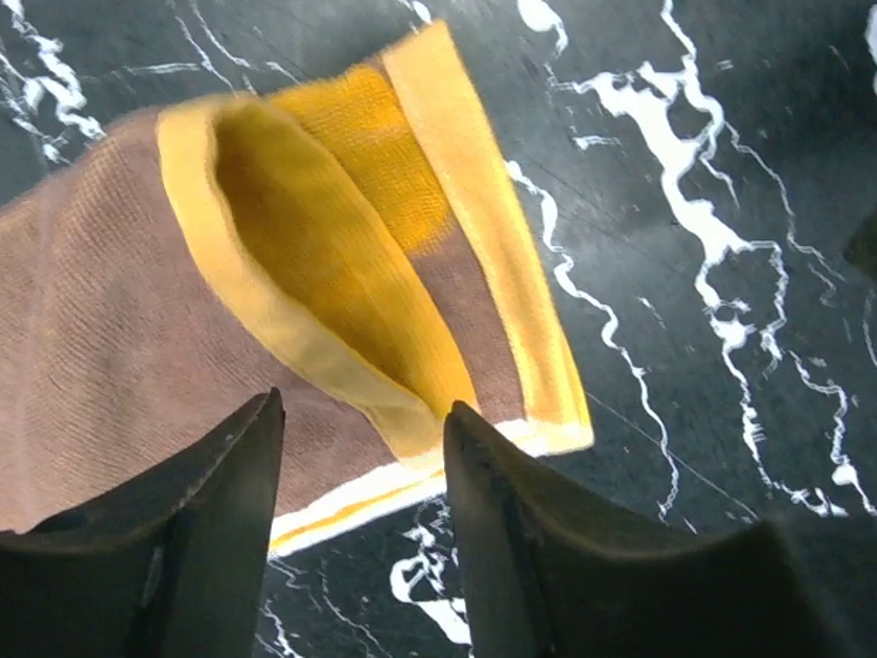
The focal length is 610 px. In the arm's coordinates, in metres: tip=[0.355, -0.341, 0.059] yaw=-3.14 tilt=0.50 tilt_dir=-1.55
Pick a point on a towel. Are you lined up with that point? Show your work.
Towel: pixel (276, 241)
Where the gripper would land: (361, 392)
Error right in the image: about -0.022 m
Error up in the image: about 0.037 m
Image right, in the arm's axes = (cos(yaw), sin(yaw)) = (cos(-3.14), sin(-3.14)) = (-1.000, -0.002)
Image up, in the arm's axes = (-sin(yaw), cos(yaw)) = (0.002, -1.000)
Move = error right * image right + error up * image up = -0.022 * (-1.000, -0.002) + 0.037 * (0.002, -1.000) = (0.022, -0.037) m
Goal = tip + move = (0.355, -0.341) + (0.022, -0.037) = (0.377, -0.378) m
Distance to move = sqrt(0.022^2 + (-0.037)^2) = 0.043 m
Lined up (within 0.02 m)? 0.043 >= 0.02, so no
